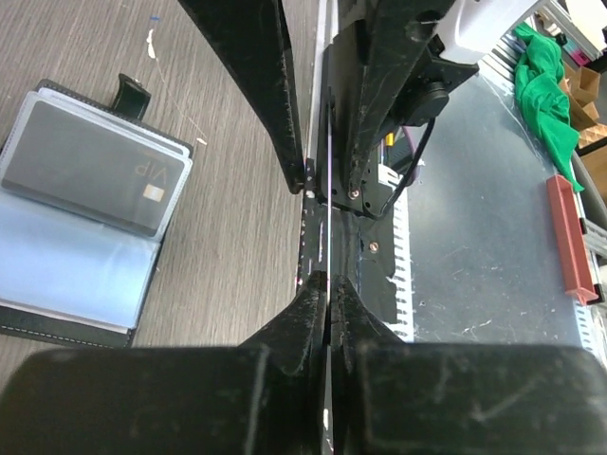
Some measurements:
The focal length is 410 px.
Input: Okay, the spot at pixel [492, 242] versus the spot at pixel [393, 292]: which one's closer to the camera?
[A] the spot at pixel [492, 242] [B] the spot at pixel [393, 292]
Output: [B]
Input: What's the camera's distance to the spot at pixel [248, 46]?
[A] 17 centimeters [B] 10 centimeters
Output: [B]
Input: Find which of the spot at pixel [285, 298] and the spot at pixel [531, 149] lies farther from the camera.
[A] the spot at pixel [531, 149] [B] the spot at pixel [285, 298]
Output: [A]
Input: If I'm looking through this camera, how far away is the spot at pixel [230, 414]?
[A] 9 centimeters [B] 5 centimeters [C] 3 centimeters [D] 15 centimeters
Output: [C]
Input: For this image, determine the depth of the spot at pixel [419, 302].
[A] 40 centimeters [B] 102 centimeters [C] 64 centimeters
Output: [A]
